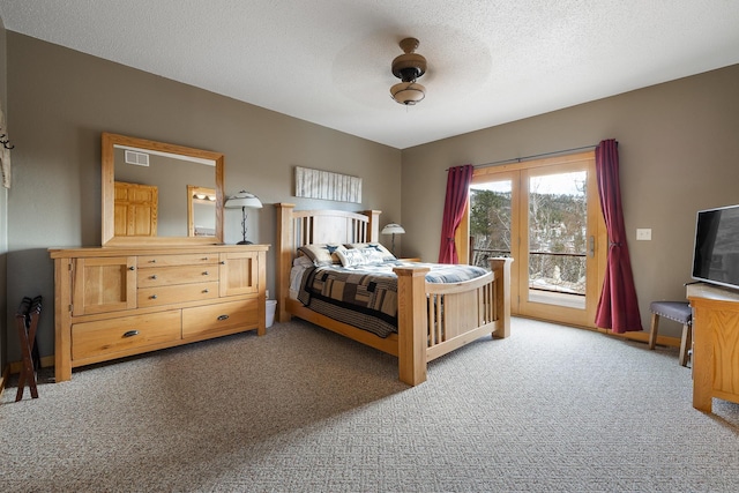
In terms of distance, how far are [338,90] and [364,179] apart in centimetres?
174

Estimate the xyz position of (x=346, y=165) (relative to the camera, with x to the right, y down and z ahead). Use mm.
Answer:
(-337, -1208, 4652)

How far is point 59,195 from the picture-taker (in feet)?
8.41

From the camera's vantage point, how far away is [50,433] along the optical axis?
5.45 ft

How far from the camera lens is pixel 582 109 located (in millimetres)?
3555

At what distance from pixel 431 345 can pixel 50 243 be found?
3178mm

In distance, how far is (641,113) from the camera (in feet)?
10.5

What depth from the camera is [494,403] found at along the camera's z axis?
78.5 inches

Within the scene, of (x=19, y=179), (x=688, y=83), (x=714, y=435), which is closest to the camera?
(x=714, y=435)

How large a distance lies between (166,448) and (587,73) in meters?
4.21

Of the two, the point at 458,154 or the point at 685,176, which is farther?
the point at 458,154

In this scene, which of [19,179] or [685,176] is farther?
[685,176]

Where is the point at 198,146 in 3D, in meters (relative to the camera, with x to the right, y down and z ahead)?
(-1.81, -1.06, 3.28)

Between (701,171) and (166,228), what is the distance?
5.13 metres

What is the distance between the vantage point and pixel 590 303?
3.60 metres

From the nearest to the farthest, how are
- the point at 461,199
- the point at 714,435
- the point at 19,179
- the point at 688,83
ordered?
1. the point at 714,435
2. the point at 19,179
3. the point at 688,83
4. the point at 461,199

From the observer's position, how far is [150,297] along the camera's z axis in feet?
8.56

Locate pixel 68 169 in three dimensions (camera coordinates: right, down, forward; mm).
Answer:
(-2517, -647, 2604)

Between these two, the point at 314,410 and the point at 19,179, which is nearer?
the point at 314,410

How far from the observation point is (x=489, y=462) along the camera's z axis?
4.83ft

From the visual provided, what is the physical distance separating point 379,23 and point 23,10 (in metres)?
2.47

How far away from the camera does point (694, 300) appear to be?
78.4 inches

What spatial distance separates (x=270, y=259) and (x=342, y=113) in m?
2.03
